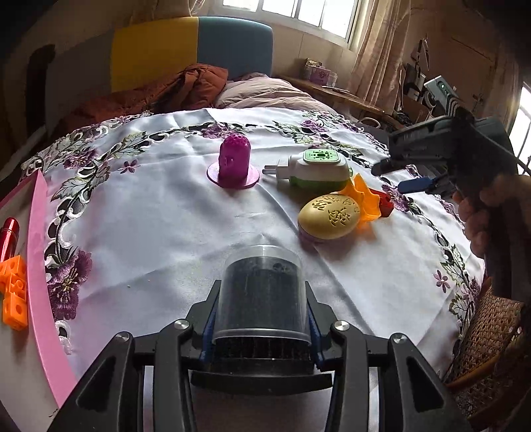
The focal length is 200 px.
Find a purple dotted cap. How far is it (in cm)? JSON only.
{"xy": [233, 171], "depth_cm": 19.5}
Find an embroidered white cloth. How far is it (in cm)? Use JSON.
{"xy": [142, 234], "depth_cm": 13.8}
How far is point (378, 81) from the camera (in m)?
1.07
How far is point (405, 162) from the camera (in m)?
0.16
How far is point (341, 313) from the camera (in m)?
0.12
